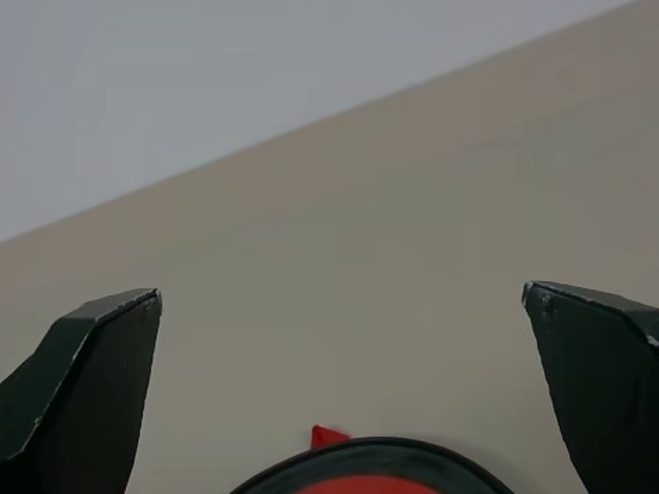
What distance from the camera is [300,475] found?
238mm

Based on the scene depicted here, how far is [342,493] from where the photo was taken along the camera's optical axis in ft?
0.74

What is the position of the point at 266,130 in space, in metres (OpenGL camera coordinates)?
(-0.075, 0.137, -0.650)

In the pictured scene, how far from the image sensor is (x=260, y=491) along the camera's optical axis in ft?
0.78

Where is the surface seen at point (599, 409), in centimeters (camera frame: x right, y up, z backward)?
(3.9, -2.3, -8.3)

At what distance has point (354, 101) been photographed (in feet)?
2.07

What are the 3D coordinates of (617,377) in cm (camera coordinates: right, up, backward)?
(3.9, -1.8, -7.9)

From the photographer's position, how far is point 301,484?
0.768 feet

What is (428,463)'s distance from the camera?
224mm

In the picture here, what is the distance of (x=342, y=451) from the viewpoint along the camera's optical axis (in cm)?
24.0

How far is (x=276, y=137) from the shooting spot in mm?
639

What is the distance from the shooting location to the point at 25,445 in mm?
56
